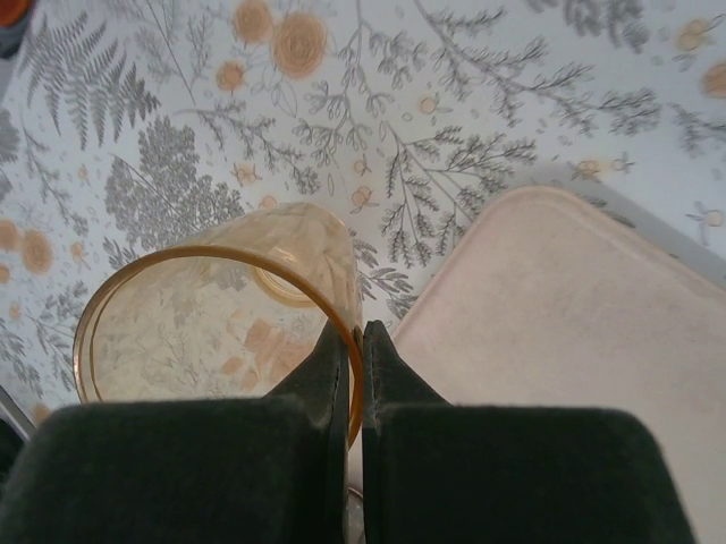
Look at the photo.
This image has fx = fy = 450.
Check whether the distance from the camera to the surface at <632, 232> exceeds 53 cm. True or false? false
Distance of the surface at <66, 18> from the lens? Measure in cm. 35.6 cm
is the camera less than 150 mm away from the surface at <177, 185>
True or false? false
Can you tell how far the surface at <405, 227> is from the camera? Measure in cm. 27.7 cm
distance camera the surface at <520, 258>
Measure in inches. 9.9 in
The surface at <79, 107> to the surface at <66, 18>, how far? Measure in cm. 7.0 cm
